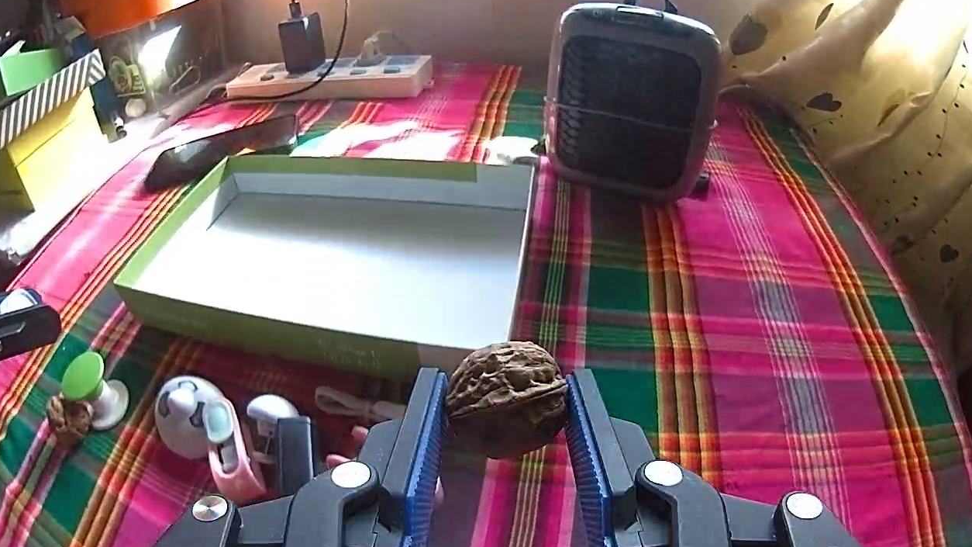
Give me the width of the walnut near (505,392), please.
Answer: 2.8 centimeters
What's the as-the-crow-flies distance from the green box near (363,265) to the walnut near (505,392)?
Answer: 19.8 centimeters
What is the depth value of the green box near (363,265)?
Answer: 28.3 centimeters
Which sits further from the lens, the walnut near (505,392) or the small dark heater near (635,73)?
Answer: the small dark heater
